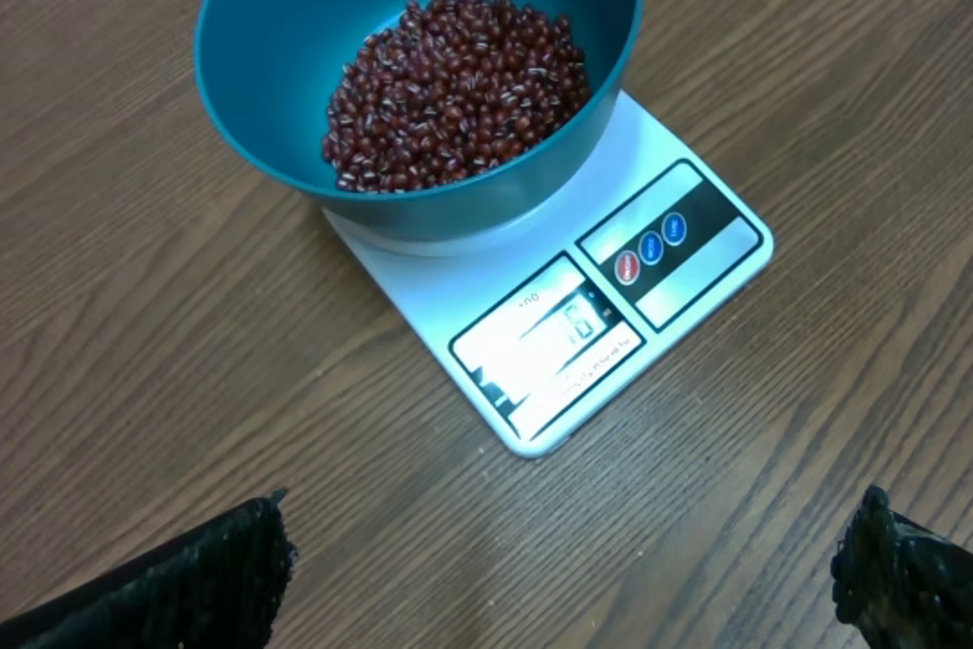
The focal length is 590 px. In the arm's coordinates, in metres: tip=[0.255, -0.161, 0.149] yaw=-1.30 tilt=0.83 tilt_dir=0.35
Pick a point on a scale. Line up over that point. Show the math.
Scale: at (546, 303)
Where the gripper would land: (604, 545)
Offset right in the picture ≈ -0.023 m
Offset up in the picture ≈ 0.099 m
Picture right, in the arm's axes = (cos(yaw), sin(yaw)) = (cos(-1.30), sin(-1.30)) = (0.267, -0.964)
Picture up, in the arm's axes = (-sin(yaw), cos(yaw)) = (0.964, 0.267)
Move = offset right × picture right + offset up × picture up = -0.023 × (0.267, -0.964) + 0.099 × (0.964, 0.267) = (0.089, 0.049) m
New position = tip + move = (0.255, -0.161) + (0.089, 0.049) = (0.344, -0.112) m
Distance to move = √(0.089² + 0.049²) = 0.102 m
Lined up to begin with (within 0.02 m)? 0.102 ≥ 0.02, so no
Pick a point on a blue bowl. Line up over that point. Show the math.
Blue bowl: at (274, 45)
Where the gripper would land: (604, 545)
Offset right in the picture ≈ -0.136 m
Offset up in the picture ≈ 0.198 m
Picture right, in the arm's axes = (cos(yaw), sin(yaw)) = (cos(-1.30), sin(-1.30)) = (0.267, -0.964)
Picture up, in the arm's axes = (-sin(yaw), cos(yaw)) = (0.964, 0.267)
Move = offset right × picture right + offset up × picture up = -0.136 × (0.267, -0.964) + 0.198 × (0.964, 0.267) = (0.155, 0.184) m
New position = tip + move = (0.255, -0.161) + (0.155, 0.184) = (0.410, 0.023) m
Distance to move = √(0.155² + 0.184²) = 0.241 m
Lined up to begin with (within 0.02 m)? 0.241 ≥ 0.02, so no
